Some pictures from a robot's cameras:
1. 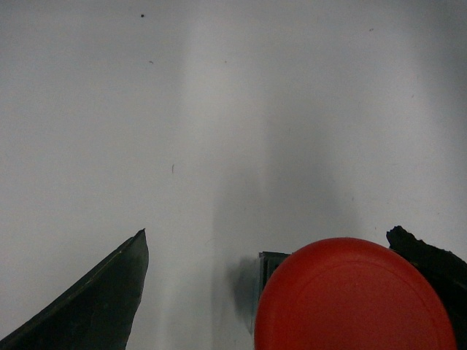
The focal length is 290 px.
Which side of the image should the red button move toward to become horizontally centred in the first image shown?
Left
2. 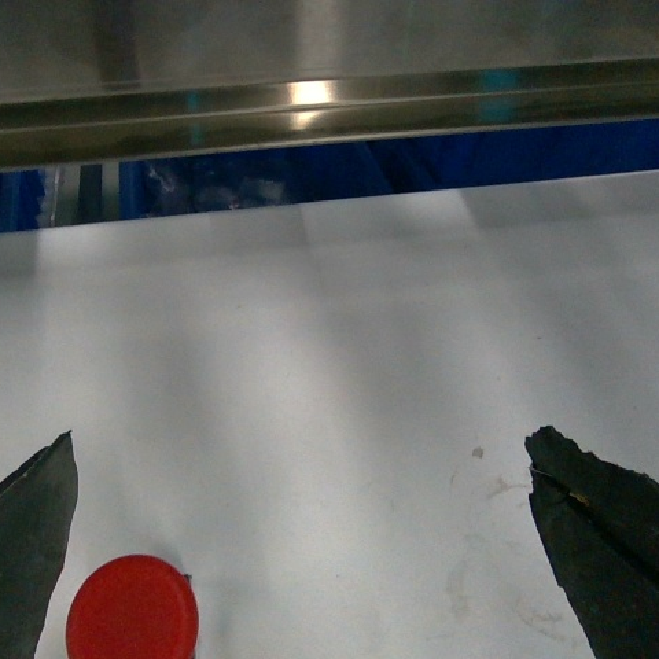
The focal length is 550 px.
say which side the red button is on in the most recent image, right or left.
Left
